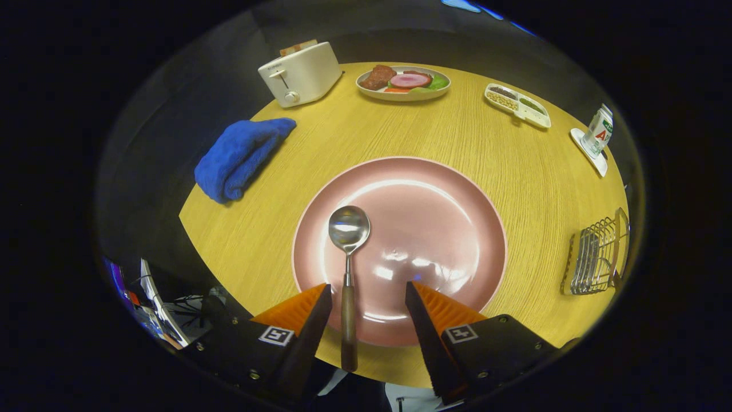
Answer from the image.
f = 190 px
How much depth separates the point at <433, 301> from the point at <247, 284>?
1. 2.7 cm
2. 7.4 cm
3. 4.4 cm
4. 1.6 cm
2.

What's the z-distance of the point at <389, 153> from the camera?
1. 10.6 cm
2. 22.4 cm
2.

Which is at less depth: the point at <335, 327> or the point at <257, 277>?
1. the point at <257, 277>
2. the point at <335, 327>
2.

Taking depth into account, what's the distance between the point at <257, 277> and the point at <335, 327>?
1. 8.5 cm
2. 6.0 cm
3. 12.0 cm
3.

quick q: the point at <431, 313> farther from cam than the point at <289, 131>?
1. Yes
2. No
2.

Now find how far the point at <389, 153> is from the point at <433, 301>.
1. 81.0 cm
2. 19.4 cm
3. 39.6 cm
2.

